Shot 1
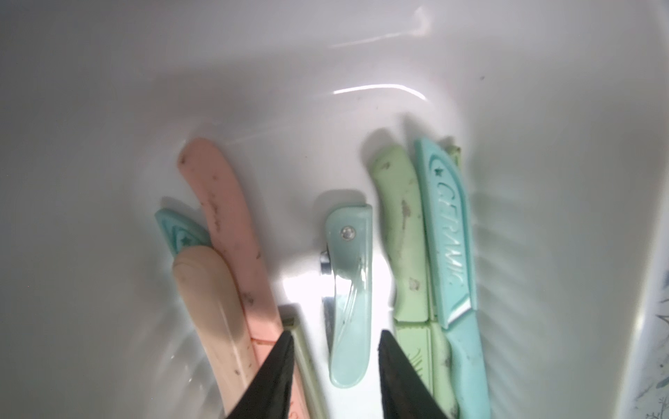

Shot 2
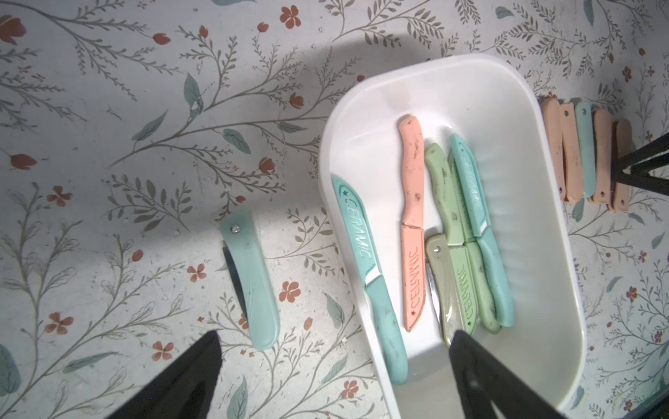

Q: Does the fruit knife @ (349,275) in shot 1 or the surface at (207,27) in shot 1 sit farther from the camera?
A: The fruit knife @ (349,275) in shot 1.
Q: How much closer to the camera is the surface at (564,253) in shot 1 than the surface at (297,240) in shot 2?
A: 111mm.
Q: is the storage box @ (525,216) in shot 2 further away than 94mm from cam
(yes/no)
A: Yes.
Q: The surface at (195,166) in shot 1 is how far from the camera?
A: 89mm.
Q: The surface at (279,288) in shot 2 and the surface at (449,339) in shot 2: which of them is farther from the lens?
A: The surface at (449,339) in shot 2.
